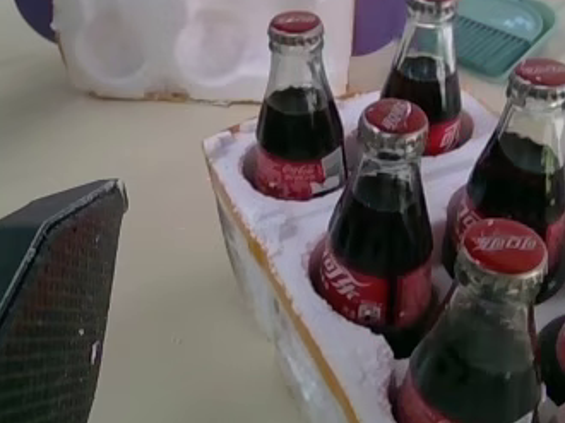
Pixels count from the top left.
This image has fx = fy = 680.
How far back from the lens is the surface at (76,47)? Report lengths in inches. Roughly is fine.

Around 22 inches.

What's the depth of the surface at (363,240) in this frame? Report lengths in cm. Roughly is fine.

Depth: 29 centimetres.

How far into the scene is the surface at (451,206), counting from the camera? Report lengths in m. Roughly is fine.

0.35 metres from the camera.

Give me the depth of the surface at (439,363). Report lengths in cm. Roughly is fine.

It's about 25 centimetres away.

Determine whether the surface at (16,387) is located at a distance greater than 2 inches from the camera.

yes

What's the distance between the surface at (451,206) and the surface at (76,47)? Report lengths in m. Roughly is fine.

Roughly 0.36 metres in a straight line.

